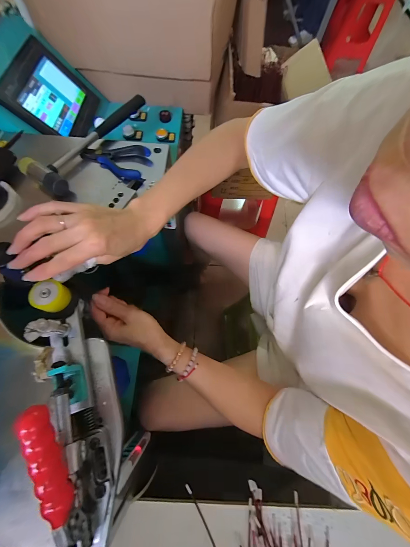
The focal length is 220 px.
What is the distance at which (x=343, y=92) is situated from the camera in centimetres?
21.5

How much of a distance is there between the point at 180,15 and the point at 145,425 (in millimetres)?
794

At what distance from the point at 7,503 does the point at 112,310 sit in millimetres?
217

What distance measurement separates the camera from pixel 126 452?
1.044ft

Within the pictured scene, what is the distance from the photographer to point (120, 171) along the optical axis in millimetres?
366

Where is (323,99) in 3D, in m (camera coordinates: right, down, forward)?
(0.125, -0.183, 0.232)

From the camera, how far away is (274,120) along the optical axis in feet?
0.950

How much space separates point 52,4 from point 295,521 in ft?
3.120

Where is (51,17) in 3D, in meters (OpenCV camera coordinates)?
(-0.303, -0.506, 0.439)

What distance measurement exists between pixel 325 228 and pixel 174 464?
2.720ft

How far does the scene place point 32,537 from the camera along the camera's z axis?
204mm

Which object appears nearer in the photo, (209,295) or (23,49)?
(23,49)

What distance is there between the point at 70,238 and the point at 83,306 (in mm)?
114

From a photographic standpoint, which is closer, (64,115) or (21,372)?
(21,372)

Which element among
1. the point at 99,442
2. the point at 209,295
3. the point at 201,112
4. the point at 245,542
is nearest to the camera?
the point at 99,442

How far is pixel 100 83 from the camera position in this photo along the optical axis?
0.544 meters

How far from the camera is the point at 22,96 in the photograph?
414mm

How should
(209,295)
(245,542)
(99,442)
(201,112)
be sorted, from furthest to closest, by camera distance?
(209,295) > (201,112) > (245,542) > (99,442)

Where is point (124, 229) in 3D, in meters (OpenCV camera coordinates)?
(-0.098, -0.053, 0.269)

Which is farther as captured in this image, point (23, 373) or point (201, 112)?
point (201, 112)

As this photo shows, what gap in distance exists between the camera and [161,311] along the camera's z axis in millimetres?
1036

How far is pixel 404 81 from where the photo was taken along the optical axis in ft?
0.580

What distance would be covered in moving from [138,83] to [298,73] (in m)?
0.516
